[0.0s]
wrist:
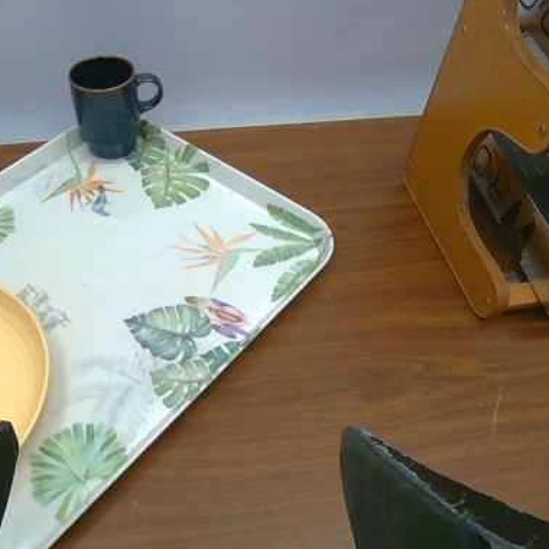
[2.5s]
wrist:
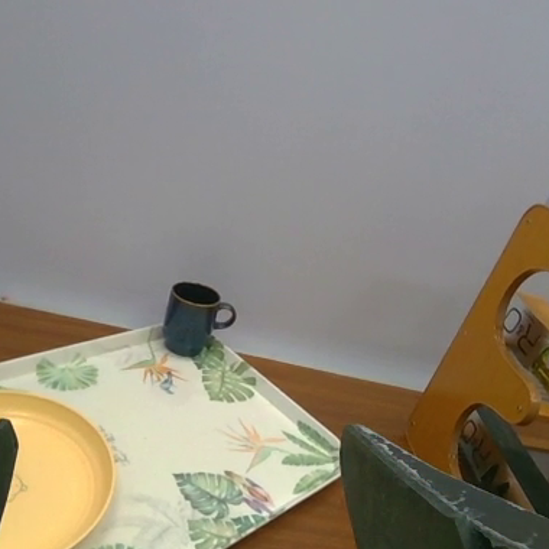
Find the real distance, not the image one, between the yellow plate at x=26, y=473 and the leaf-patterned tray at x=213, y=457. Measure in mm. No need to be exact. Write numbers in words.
One hundred eighty-six millimetres
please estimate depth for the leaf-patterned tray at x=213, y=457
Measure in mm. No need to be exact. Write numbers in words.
Five hundred eighty-four millimetres
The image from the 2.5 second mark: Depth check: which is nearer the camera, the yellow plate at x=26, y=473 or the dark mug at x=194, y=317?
The yellow plate
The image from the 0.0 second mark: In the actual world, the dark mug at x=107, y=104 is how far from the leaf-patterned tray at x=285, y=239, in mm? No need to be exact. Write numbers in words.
Two hundred nine millimetres
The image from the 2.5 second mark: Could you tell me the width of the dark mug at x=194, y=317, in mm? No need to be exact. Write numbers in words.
Ninety millimetres
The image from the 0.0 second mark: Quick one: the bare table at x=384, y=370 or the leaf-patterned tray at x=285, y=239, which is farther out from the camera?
The leaf-patterned tray
